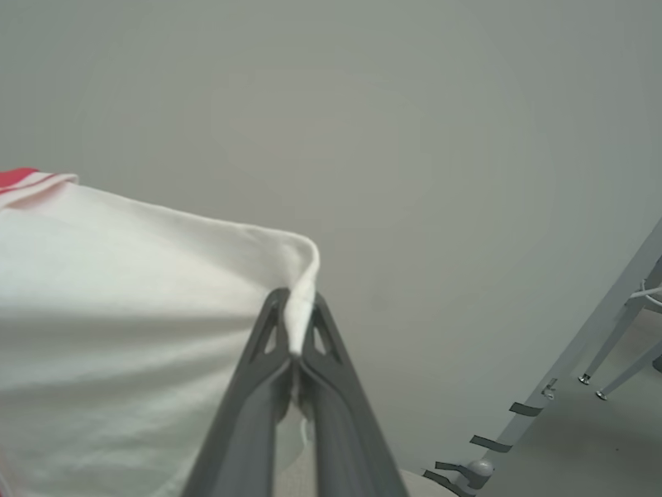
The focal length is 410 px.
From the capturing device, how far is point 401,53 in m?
0.465

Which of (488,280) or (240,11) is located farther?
(488,280)

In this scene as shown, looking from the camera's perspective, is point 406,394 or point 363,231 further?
point 406,394

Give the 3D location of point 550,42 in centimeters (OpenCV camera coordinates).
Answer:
(22.3, -21.1, 44.5)

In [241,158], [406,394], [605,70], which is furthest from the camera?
[406,394]

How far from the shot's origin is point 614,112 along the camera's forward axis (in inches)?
18.47

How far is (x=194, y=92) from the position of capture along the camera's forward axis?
505 millimetres

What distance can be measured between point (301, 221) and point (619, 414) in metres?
1.529

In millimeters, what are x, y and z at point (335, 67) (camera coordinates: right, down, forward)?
(5, -208, 477)

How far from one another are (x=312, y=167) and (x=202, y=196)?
0.544ft

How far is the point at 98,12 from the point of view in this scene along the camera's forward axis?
0.472 metres

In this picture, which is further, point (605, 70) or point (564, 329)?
point (564, 329)

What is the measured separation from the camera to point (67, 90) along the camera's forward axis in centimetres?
51.9

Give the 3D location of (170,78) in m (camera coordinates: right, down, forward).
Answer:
(-0.203, -0.217, 0.499)

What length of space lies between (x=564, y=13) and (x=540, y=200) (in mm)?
199

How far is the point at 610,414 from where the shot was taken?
58.25 inches

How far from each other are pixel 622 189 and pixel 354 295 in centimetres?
34.8

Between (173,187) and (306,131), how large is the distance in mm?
210

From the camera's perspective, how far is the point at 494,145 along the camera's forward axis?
19.64 inches

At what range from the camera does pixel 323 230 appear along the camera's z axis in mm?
571

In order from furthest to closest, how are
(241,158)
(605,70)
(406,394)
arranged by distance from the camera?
1. (406,394)
2. (241,158)
3. (605,70)

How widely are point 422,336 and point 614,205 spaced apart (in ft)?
0.961

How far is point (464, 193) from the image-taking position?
0.529m
